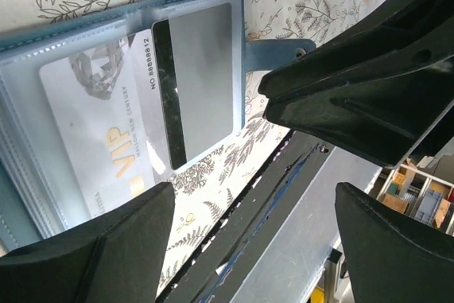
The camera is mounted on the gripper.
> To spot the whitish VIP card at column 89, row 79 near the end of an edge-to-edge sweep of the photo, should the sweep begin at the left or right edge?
right
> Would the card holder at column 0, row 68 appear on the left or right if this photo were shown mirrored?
right
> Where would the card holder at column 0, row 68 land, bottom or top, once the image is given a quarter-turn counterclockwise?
bottom
